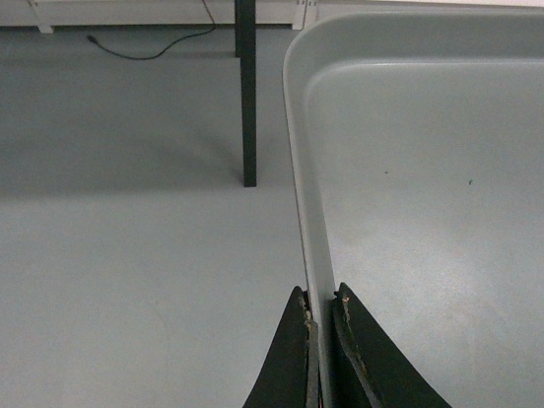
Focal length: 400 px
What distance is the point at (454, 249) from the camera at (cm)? about 11.7 centimeters
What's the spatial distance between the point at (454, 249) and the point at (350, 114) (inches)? about 2.3 inches
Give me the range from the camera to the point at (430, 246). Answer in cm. about 11.6 centimeters
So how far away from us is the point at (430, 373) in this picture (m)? about 0.084 meters
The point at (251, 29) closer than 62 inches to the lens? yes
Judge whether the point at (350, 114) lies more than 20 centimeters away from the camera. no
